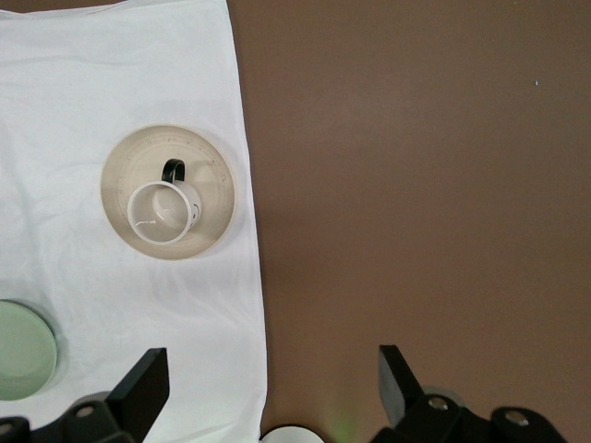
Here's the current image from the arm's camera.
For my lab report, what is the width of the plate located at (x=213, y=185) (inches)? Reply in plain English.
Just about 8.8 inches.
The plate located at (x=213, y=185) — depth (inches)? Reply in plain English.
Roughly 23.7 inches.
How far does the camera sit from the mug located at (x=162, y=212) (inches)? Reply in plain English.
23.6 inches.
